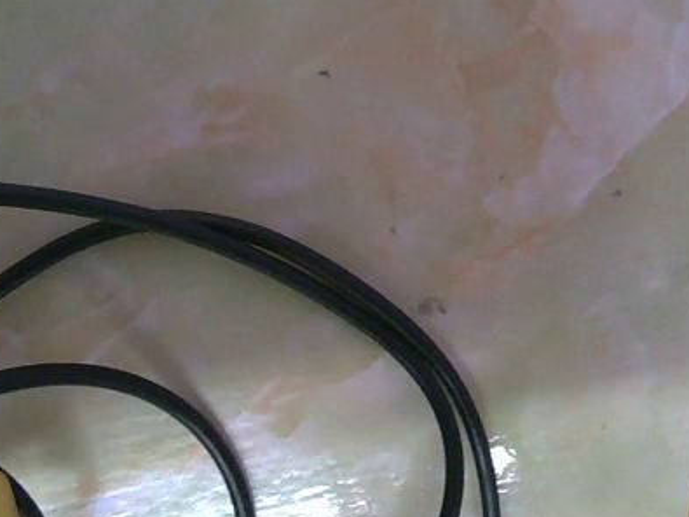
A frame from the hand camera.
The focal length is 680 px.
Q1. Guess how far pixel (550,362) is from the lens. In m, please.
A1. From where the picture was taken, pixel (550,362) is about 0.120 m away.

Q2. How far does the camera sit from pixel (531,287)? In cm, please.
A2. The camera sees pixel (531,287) at a depth of 11.7 cm.

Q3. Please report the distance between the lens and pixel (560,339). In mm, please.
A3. The camera is separated from pixel (560,339) by 119 mm.

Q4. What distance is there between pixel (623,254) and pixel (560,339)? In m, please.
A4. The distance from pixel (623,254) to pixel (560,339) is 0.018 m.

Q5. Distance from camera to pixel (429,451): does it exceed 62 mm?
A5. Yes.

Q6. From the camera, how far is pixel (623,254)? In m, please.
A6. Seen from the camera, pixel (623,254) lies at a depth of 0.118 m.

